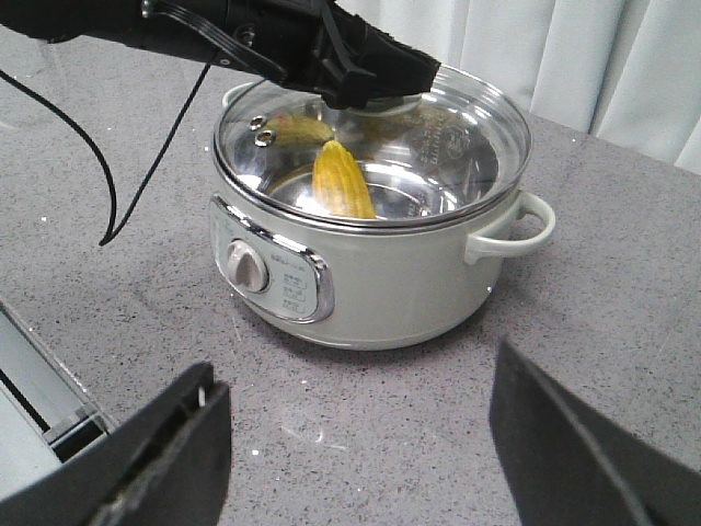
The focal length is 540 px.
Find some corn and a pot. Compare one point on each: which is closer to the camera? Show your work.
Corn: pixel (340, 186), depth: about 44.0 cm
Pot: pixel (390, 279), depth: about 35.5 cm
Comparison: 35.5 < 44.0
Answer: pot
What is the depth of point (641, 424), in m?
0.39
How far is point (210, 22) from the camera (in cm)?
30.7
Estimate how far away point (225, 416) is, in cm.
11.3
